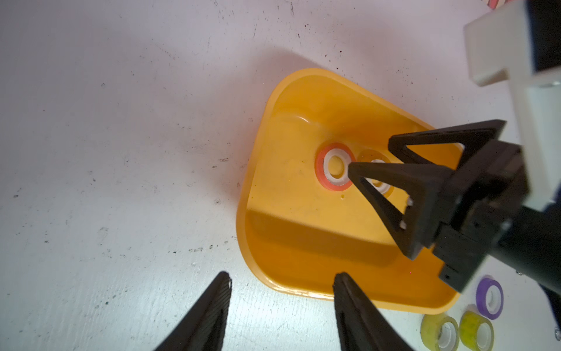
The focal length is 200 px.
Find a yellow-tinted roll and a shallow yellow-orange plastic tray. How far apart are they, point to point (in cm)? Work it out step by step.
Yellow-tinted roll: pixel (439, 327), depth ≈ 25.2 cm
Shallow yellow-orange plastic tray: pixel (312, 232), depth ≈ 21.9 cm
Gap in the image plane ≈ 20.9 cm
Depth gap = 25.2 − 21.9 = 3.3 cm
Total distance = √(gap in the image plane² + depth gap²) = √(20.9² + 3.3²) = 21.2 cm
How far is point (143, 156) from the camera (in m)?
0.171
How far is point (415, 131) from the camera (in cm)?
19.7
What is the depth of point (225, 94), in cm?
19.8
